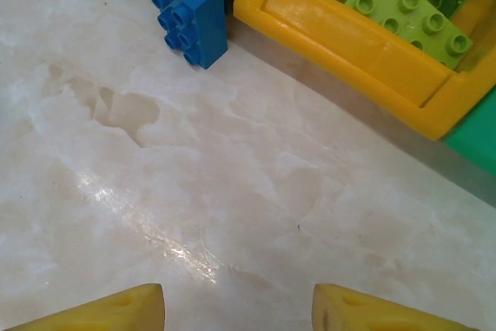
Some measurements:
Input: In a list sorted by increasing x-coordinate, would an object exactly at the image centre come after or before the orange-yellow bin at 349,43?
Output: Before.
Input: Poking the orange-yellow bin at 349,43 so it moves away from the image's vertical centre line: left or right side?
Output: Left.
